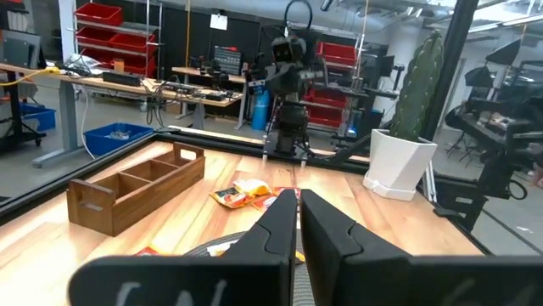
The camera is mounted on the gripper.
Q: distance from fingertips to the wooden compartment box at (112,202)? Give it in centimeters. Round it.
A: 33 cm
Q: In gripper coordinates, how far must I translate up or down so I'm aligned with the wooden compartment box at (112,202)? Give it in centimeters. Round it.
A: 12 cm down
